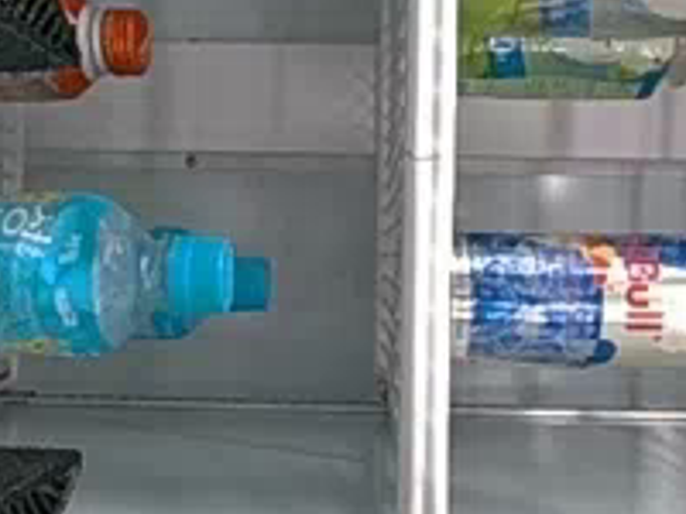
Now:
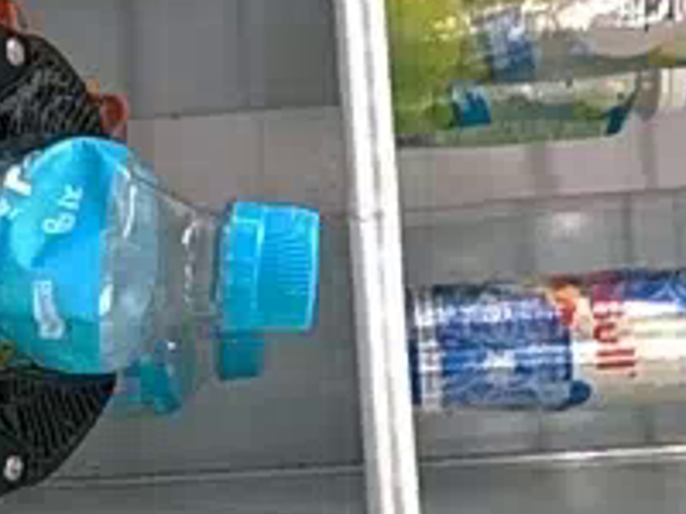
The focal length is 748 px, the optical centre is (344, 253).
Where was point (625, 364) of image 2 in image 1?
[652, 327]
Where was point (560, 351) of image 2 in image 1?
[591, 309]
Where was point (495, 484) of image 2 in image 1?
[487, 434]
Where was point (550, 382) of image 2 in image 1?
[577, 338]
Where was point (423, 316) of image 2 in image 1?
[460, 262]
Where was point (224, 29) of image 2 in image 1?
out of view
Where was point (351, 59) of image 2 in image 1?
out of view
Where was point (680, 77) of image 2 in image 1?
out of view
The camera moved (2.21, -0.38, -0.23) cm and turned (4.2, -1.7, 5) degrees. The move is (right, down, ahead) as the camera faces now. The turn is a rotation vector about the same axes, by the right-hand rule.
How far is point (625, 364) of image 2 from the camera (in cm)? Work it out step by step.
Same point in image 1: (652, 327)
Lens distortion: small
Without the rotation = (652, 327) rotated by (-4.2, 1.7, -5) degrees = (689, 355)
Parallax in x = 689 − 625 = 64 px
Pixels from centre = 689 − 344 = 345 px
Depth = (focal length × move right − pixels from centre × move ahead) / parallax = (748 × 2.21 − 345 × (-0.23)) / 64 = (1653.08 − (-79.35)) / 64 = 1732.43 / 64 = 27.1 cm
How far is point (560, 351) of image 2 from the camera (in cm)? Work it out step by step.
Same point in image 1: (591, 309)
Lens distortion: small
Without the rotation = (591, 309) rotated by (-4.2, 1.7, -5) degrees = (624, 342)
Parallax in x = 624 − 560 = 64 px
Pixels from centre = 624 − 344 = 280 px
Depth = (focal length × move right − pixels from centre × move ahead) / parallax = (748 × 2.21 − 280 × (-0.23)) / 64 = (1653.08 − (-64.4)) / 64 = 1717.48 / 64 = 26.8 cm
